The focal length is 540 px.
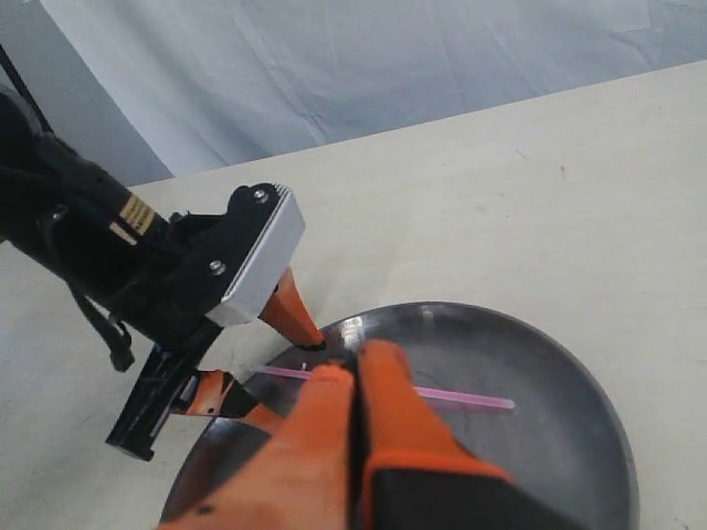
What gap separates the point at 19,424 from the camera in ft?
1.559

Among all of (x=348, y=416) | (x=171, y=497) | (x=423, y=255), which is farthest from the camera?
(x=423, y=255)

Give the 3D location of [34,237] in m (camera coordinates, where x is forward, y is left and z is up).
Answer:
(0.243, 0.140, 0.001)

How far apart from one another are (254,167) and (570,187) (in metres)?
0.456

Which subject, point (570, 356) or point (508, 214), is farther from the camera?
point (508, 214)

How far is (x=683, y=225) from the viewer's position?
395mm

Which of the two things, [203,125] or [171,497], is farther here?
[203,125]

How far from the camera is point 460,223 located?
1.624 feet

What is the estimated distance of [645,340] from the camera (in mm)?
328

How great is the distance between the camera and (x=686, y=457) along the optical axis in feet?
0.876

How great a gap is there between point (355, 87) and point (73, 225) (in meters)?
0.671

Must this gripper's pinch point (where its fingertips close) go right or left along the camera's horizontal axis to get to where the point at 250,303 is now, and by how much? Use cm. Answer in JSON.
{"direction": "left", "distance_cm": 4.8}

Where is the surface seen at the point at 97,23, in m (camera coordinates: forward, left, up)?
(1.030, 0.476, 0.405)

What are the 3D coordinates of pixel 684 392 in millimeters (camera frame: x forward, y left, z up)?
(294, -178, -82)

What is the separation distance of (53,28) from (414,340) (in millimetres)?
1008

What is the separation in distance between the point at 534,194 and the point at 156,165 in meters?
0.883

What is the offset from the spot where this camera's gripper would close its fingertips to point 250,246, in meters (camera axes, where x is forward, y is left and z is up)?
(0.133, 0.049, 0.030)

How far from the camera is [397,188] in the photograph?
593 mm

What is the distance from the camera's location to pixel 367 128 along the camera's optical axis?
2.957 feet

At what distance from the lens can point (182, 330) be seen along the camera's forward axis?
0.274m

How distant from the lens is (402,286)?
450mm

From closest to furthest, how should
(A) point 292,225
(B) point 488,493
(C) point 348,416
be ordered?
1. (B) point 488,493
2. (C) point 348,416
3. (A) point 292,225

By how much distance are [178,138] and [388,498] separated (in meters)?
1.121

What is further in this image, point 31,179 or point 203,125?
point 203,125

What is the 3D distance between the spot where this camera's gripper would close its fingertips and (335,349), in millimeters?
285

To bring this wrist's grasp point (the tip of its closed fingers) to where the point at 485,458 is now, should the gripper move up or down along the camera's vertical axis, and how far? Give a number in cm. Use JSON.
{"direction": "down", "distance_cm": 8.7}

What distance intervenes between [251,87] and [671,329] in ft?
2.605
